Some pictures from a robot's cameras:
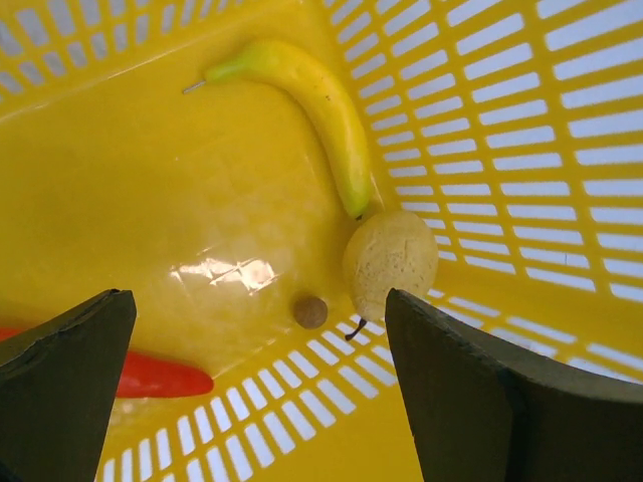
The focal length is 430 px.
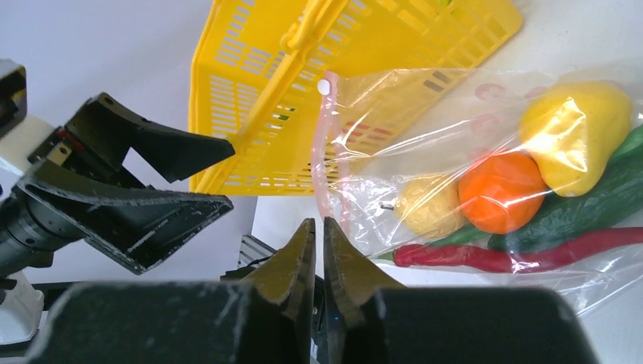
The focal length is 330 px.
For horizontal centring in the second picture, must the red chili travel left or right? left
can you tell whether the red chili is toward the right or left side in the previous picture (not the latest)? left
